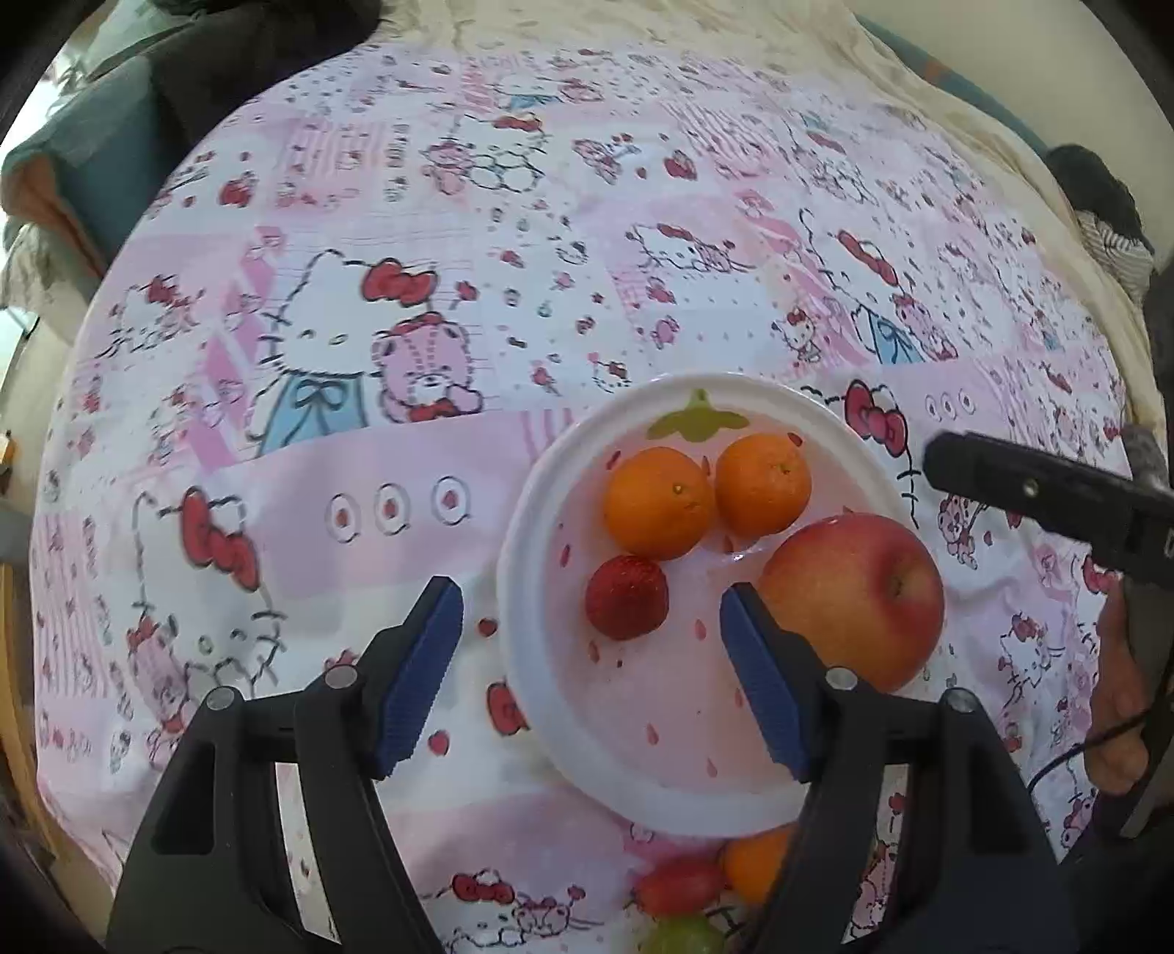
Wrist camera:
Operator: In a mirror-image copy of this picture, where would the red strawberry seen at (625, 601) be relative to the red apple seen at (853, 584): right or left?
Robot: right
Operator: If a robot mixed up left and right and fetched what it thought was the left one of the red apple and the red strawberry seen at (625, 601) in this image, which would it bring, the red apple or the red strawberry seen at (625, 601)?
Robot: the red apple
